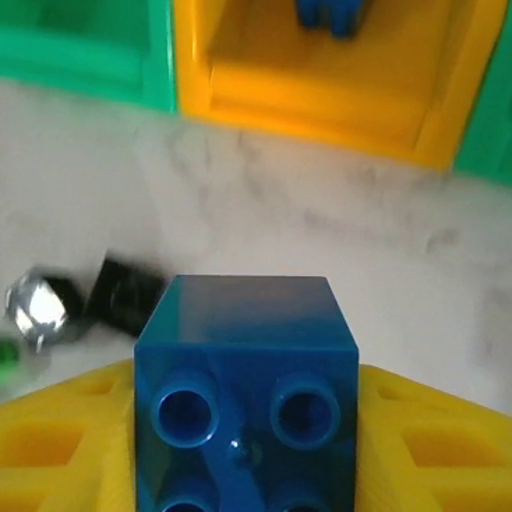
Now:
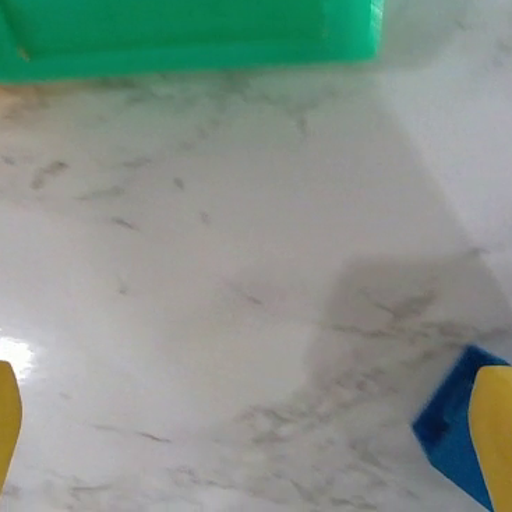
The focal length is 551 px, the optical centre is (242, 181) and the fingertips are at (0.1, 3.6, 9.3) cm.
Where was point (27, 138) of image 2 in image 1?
[427, 207]
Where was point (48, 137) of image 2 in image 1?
[446, 211]
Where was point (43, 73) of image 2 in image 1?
[499, 178]
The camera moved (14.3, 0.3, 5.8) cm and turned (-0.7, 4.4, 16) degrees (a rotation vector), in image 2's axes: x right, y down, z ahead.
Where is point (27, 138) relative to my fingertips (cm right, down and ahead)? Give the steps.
In image 1: (427, 207)
Lens distortion: small
With the camera's turn undone = (427, 207) rotated by (0.7, -4.4, -16) degrees = (381, 155)
Disparity in x = 381 - 27 = 354 px
Pixels from centre = 381 - 242 = 139 px
Depth = (focal length * move right - pixels from centre * move ahead) / disparity = (551 * 14.3 - 139 * 5.8) / 354 = (7879.3 - 806.2) / 354 = 7073.1 / 354 = 20.0 cm
Right of the camera = (x - centre x) * depth / focal length = (27 - 242) * 20.0 / 551 = -7.8 cm
Down from the camera = (y - centre y) * depth / focal length = (138 - 181) * 20.0 / 551 = -1.6 cm
From the fingertips = (right, down, depth) - fingertips = (-7.8, -1.6, 20.0) - (0.1, 3.6, 9.3) = (-7.9, -5.2, 10.7) cm
Between the fingers? no
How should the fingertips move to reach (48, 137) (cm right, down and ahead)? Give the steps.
In image 1: (446, 211)
Lens distortion: small
With the camera's turn undone = (446, 211) rotated by (0.7, -4.4, -16) degrees = (399, 154)
Disparity in x = 399 - 48 = 351 px
Pixels from centre = 399 - 242 = 157 px
Depth = (focal length * move right - pixels from centre * move ahead) / disparity = (551 * 14.3 - 157 * 5.8) / 351 = (7879.3 - 910.6) / 351 = 6968.7 / 351 = 19.9 cm
Right of the camera = (x - centre x) * depth / focal length = (48 - 242) * 19.9 / 551 = -7.0 cm
Down from the camera = (y - centre y) * depth / focal length = (137 - 181) * 19.9 / 551 = -1.6 cm
From the fingertips = (right, down, depth) - fingertips = (-7.0, -1.6, 19.9) - (0.1, 3.6, 9.3) = (-7.1, -5.2, 10.6) cm
Between the fingers? no
